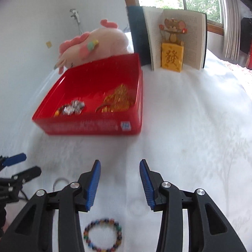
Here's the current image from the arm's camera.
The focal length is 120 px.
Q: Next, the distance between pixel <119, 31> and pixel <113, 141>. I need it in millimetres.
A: approx 409 mm
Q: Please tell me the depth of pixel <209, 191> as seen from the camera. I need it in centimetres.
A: Close to 12.8 cm.
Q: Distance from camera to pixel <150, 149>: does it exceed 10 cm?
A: Yes
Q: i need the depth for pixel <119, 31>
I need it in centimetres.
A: Its depth is about 34.8 cm.
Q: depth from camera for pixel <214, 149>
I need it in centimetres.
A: That's 16.5 cm.
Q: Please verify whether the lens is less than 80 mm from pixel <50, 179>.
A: No
